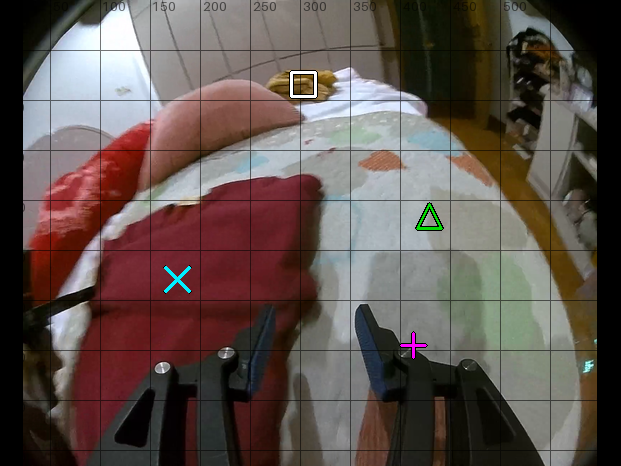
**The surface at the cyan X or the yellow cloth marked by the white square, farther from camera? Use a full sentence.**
Between the surface at the cyan X and the yellow cloth marked by the white square, the greater distance from the camera belongs to the yellow cloth marked by the white square.

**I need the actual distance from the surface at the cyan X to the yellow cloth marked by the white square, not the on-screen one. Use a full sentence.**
A straight line from the surface at the cyan X to the yellow cloth marked by the white square would be 70.8 centimeters long.

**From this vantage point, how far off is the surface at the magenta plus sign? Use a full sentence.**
The distance between the lens and the surface at the magenta plus sign is 12.7 centimeters.

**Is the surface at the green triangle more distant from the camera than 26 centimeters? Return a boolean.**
False

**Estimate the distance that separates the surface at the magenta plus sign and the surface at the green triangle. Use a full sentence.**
The real-world distance between the surface at the magenta plus sign and the surface at the green triangle is approximately 12.5 centimeters.

